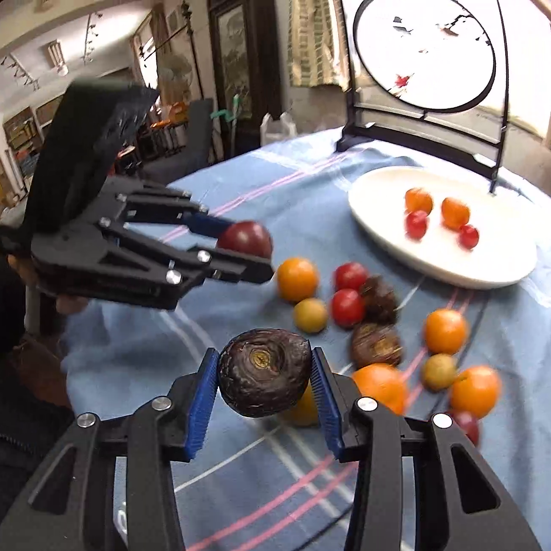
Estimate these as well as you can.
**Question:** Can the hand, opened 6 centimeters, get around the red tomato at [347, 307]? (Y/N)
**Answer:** Y

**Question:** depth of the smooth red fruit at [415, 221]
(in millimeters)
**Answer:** 243

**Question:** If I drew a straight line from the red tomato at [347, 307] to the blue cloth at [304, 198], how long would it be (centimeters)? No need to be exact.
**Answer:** 21

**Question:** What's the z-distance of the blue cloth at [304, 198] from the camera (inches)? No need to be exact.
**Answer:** 14

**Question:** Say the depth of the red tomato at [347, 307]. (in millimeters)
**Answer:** 190

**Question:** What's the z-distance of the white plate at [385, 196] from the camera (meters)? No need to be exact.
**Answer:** 0.33

